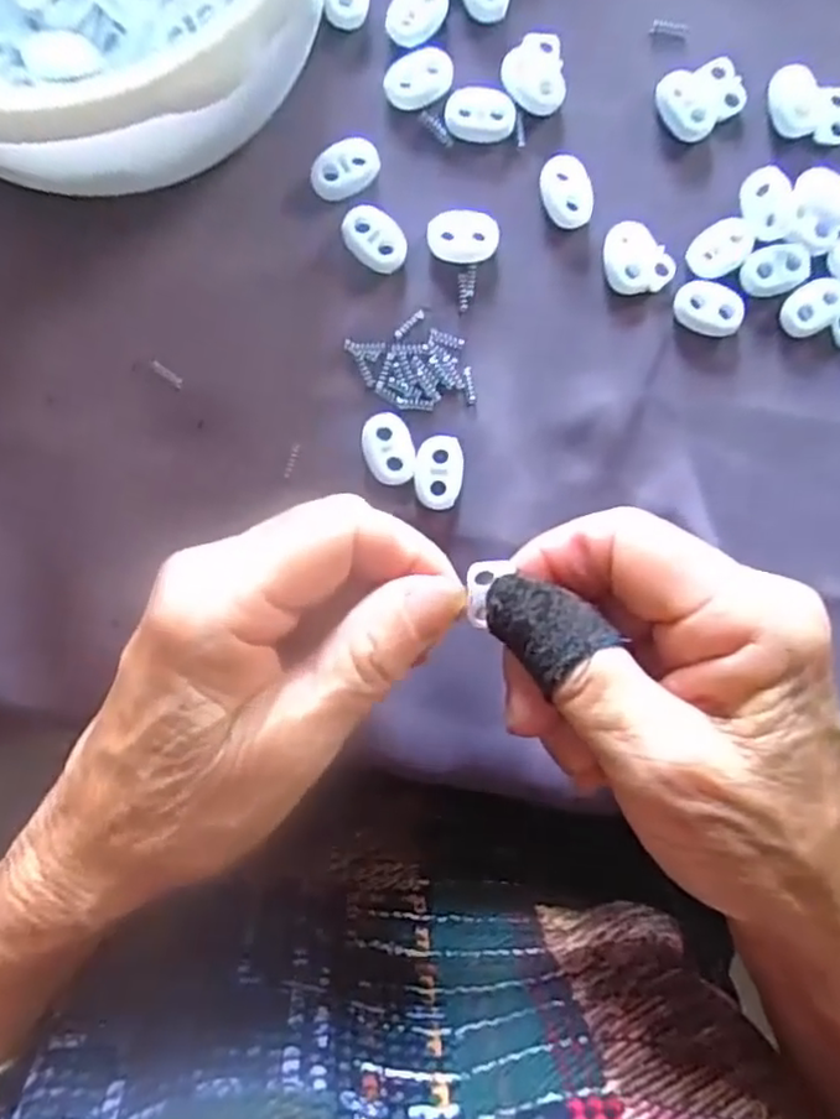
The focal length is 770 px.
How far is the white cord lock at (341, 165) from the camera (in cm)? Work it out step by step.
Edges: (310, 170), (379, 170)
Real size ≈ 2.2 cm
Size in the image = 379 − 310 = 69 px
Distance from the camera = focal length × real size ÷ size in the image = 770 × 2.2 ÷ 69 = 24.6 cm
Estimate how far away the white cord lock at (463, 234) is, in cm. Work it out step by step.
Edges: (426, 237), (499, 237)
Real size ≈ 2.4 cm
Size in the image = 499 − 426 = 73 px
Distance from the camera = focal length × real size ÷ size in the image = 770 × 2.4 ÷ 73 = 25.3 cm
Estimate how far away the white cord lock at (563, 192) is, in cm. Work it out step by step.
Edges: (566, 154), (566, 230)
Real size ≈ 2.5 cm
Size in the image = 230 − 154 = 76 px
Distance from the camera = focal length × real size ÷ size in the image = 770 × 2.5 ÷ 76 = 25.3 cm
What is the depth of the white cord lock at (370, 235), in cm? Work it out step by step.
Edges: (346, 214), (403, 264)
Real size ≈ 2.4 cm
Size in the image = √((403 − 346)² + (264 − 214)²) = 76 px
Distance from the camera = focal length × real size ÷ size in the image = 770 × 2.4 ÷ 76 = 24.3 cm
